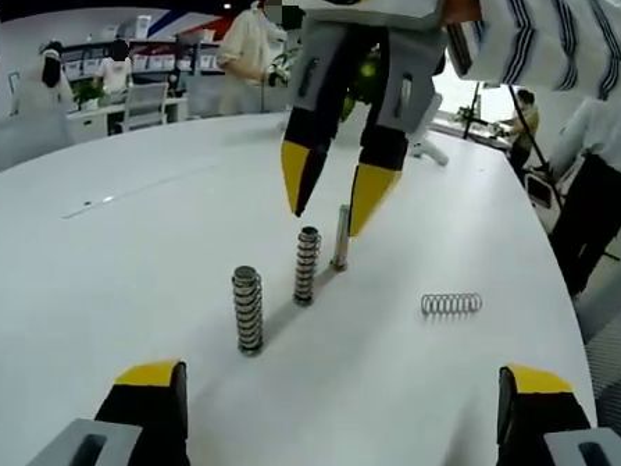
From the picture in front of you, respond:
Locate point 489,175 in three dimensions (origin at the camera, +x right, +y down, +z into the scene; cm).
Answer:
(51.2, -16.8, 72.2)

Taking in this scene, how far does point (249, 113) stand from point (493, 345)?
1540 mm

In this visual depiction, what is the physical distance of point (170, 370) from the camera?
0.309 ft

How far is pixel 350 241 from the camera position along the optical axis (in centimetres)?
30.5

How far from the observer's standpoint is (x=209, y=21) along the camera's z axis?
4478mm

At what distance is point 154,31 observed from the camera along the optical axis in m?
4.261

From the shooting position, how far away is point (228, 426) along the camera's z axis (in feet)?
0.402

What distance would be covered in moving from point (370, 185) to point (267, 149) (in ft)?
1.773

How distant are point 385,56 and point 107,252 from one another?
28.9 cm

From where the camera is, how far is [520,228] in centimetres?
38.6

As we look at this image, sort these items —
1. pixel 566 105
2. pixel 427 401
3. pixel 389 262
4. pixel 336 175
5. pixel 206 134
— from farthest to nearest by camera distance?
pixel 566 105 > pixel 206 134 > pixel 336 175 > pixel 389 262 > pixel 427 401

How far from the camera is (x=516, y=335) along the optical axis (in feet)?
0.602

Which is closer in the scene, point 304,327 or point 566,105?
point 304,327

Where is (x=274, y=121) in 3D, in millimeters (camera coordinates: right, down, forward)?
(-158, -456, 1149)

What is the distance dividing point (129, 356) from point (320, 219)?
0.835 feet

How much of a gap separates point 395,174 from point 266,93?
146.4cm

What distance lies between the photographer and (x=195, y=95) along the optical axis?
85.90 inches

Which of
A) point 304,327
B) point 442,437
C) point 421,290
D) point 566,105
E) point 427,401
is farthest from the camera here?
point 566,105

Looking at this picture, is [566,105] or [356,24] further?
[566,105]

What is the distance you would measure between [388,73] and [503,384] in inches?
6.29

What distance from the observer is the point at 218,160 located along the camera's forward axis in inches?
21.37

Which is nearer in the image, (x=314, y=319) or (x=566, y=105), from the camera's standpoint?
(x=314, y=319)

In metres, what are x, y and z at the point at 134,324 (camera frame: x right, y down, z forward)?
(-0.126, 0.063, 0.173)
